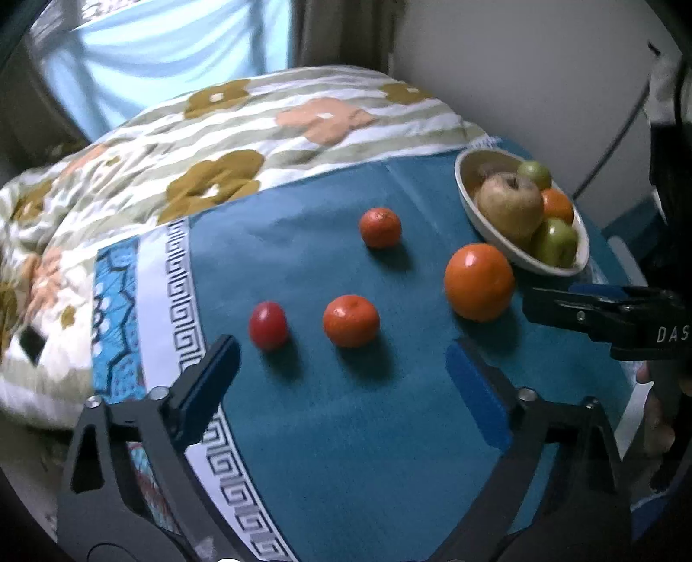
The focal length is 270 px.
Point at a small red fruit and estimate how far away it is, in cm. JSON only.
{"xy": [267, 319], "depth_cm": 16.8}
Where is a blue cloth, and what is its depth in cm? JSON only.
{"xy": [366, 455], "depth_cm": 14.3}
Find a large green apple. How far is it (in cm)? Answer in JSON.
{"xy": [556, 241], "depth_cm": 19.3}
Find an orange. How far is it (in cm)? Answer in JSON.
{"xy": [479, 278], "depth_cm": 17.1}
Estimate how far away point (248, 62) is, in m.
1.03
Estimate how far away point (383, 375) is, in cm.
17.6
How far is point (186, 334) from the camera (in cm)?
17.8
